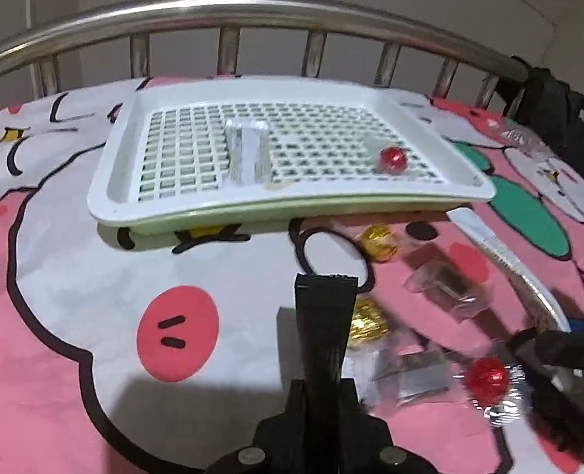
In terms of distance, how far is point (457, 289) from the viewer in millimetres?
192

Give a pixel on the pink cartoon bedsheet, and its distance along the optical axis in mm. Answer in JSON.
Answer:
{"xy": [49, 308], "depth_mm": 159}

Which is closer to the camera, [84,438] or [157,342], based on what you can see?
[84,438]

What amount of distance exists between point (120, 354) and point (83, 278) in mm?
60

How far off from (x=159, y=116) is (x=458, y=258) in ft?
1.068

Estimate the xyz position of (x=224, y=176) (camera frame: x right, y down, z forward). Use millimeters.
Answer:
(-51, -47, 255)

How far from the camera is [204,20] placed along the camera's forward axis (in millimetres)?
410

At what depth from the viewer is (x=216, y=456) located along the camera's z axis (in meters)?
0.119

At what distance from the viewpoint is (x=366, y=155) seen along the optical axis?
11.94 inches

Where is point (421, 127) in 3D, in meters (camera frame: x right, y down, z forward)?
(0.137, -0.126, 0.344)

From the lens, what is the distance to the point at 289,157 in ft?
0.936

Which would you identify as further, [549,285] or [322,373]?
[549,285]

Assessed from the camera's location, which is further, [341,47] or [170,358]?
[341,47]

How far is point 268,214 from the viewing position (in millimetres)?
224

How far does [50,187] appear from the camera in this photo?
239mm

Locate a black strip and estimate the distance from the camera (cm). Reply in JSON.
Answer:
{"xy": [323, 325], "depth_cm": 12.2}

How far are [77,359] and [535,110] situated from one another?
3.072 ft

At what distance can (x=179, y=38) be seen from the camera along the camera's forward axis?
4.083 ft

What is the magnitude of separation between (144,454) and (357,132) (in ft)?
1.112
